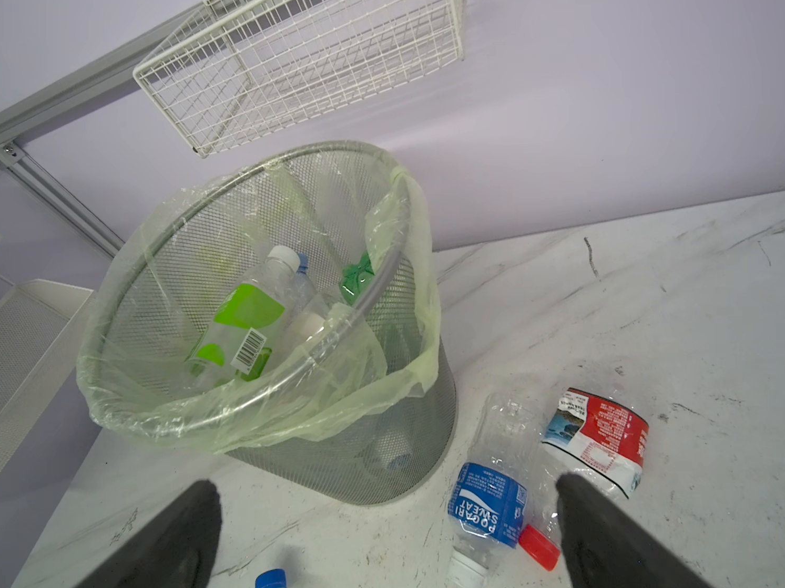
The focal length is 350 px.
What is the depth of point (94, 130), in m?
0.55
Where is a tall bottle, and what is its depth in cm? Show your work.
Position in the image: (489, 493)
Edge pixels: (461, 587), (524, 400)
Apparent size = √((524 − 461)² + (587 − 400)²) = 197 px
True size ≈ 18.5 cm
Distance = focal length × true size ÷ apparent size = 350 × 18.5 ÷ 197 = 32.9 cm
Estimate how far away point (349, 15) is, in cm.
38.7
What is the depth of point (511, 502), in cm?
30.9
